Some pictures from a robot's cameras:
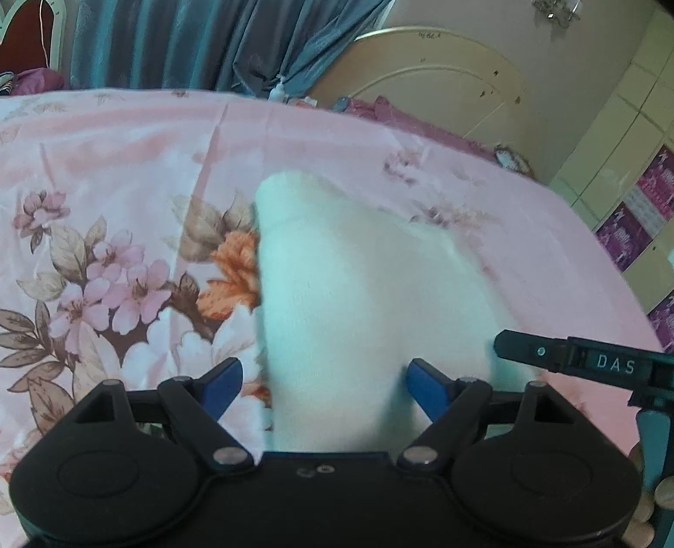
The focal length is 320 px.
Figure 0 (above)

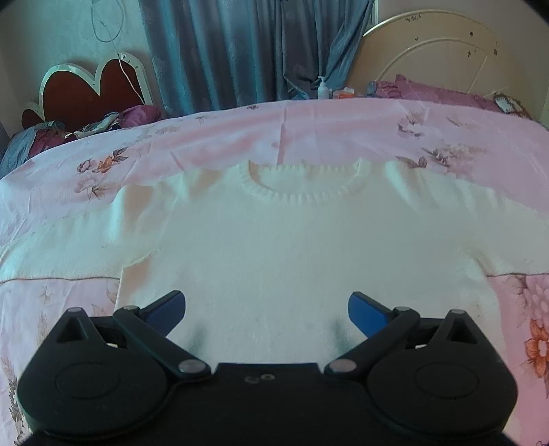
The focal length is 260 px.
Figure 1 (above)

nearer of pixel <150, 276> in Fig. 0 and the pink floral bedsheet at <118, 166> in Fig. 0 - pixel <150, 276> in Fig. 0
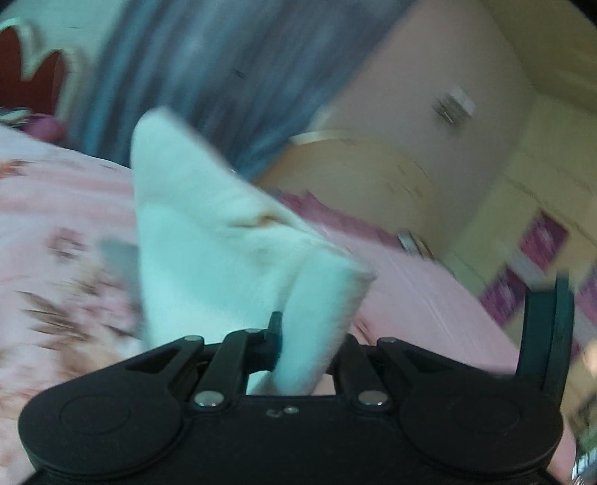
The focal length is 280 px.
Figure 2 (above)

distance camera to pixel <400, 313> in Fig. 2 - 475 mm
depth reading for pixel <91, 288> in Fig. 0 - 171 mm
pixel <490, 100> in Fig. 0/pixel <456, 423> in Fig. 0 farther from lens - pixel <490, 100> in Fig. 0
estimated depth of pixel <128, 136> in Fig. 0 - 277 mm
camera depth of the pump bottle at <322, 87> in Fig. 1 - 1225 mm
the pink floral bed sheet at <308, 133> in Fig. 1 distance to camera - 376 mm
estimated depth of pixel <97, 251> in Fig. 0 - 190 mm
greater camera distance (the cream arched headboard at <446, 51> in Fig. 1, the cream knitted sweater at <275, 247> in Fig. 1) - the cream arched headboard
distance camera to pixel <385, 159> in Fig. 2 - 1711 mm
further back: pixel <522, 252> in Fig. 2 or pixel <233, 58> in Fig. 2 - pixel <522, 252> in Fig. 2
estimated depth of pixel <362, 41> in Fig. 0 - 1167 mm
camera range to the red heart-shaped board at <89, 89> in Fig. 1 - 1238 mm
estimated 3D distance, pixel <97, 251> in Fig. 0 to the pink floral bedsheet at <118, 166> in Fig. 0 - 111 mm
